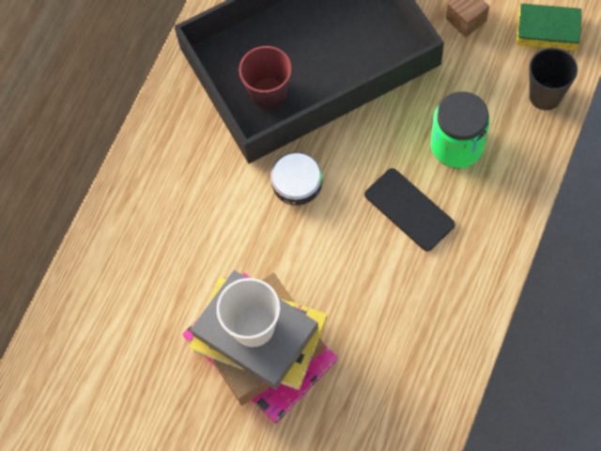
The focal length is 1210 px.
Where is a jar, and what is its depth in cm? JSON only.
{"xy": [460, 130], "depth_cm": 191.9}
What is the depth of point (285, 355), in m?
1.800
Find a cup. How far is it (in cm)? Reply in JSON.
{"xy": [551, 75], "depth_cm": 205.2}
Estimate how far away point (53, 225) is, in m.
2.551
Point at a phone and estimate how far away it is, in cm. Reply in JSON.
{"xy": [409, 209], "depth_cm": 199.0}
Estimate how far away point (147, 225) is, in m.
2.011
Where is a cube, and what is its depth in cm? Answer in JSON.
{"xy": [467, 15], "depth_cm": 207.4}
